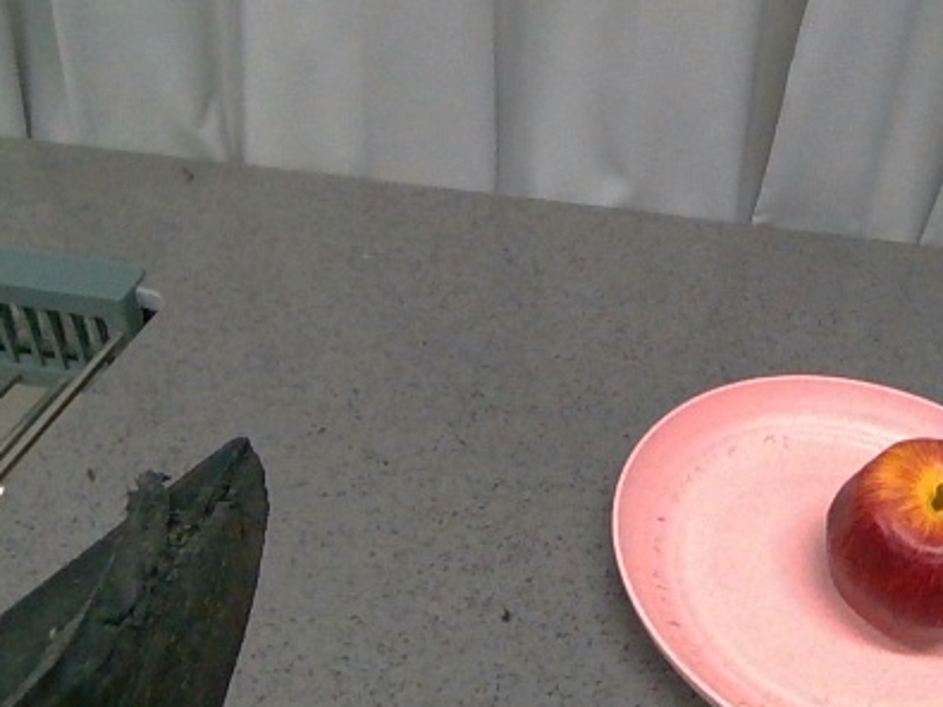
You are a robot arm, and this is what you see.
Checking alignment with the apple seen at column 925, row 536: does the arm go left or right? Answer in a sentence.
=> With the gripper as reference, the apple seen at column 925, row 536 sits to the right.
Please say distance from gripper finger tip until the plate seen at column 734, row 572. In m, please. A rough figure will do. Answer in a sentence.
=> The straight-line distance between the gripper tips and the plate seen at column 734, row 572 is 0.36 m.
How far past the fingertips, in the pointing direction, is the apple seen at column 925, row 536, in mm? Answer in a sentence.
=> The along-axis distance from the fingertips to the apple seen at column 925, row 536 works out to 199 mm.
